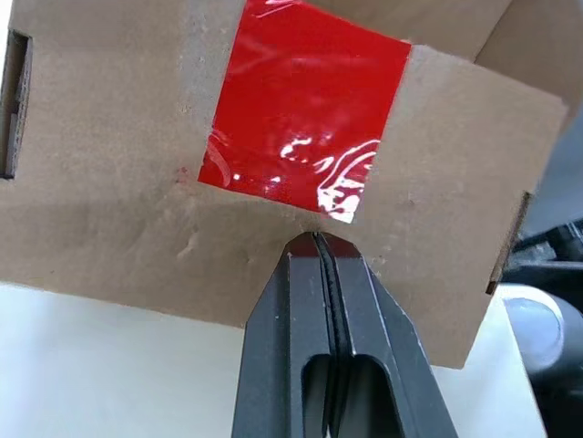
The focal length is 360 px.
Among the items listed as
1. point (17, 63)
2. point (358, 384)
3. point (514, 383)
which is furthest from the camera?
point (514, 383)

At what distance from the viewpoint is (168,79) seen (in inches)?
3.59

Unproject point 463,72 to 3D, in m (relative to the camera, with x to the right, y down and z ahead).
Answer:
(0.048, -0.041, 0.099)

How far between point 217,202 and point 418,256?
6.0cm

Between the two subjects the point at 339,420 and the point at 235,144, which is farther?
the point at 235,144

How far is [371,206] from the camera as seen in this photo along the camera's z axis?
103 millimetres

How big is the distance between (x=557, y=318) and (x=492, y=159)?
27.8 centimetres

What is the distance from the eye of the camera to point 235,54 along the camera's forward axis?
9.2cm

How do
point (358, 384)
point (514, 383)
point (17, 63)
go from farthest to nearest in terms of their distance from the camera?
1. point (514, 383)
2. point (17, 63)
3. point (358, 384)

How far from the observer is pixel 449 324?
113 millimetres

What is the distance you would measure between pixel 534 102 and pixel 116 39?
0.115 m

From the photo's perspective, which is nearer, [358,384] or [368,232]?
[358,384]

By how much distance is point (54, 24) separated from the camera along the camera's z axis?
8.6cm

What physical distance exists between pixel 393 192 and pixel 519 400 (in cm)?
9.9

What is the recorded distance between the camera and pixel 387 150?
0.101 m

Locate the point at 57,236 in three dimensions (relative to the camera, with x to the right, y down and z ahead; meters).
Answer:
(-0.061, 0.004, 0.094)

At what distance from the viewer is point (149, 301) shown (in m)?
0.098

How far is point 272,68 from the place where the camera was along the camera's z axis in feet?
0.307

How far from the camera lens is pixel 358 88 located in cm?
9.6

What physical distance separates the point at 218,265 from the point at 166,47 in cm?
5.8

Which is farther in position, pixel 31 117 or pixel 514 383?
pixel 514 383

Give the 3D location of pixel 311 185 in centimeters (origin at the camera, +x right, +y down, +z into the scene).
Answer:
(0.6, -1.0, 10.1)

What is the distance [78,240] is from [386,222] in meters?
0.084
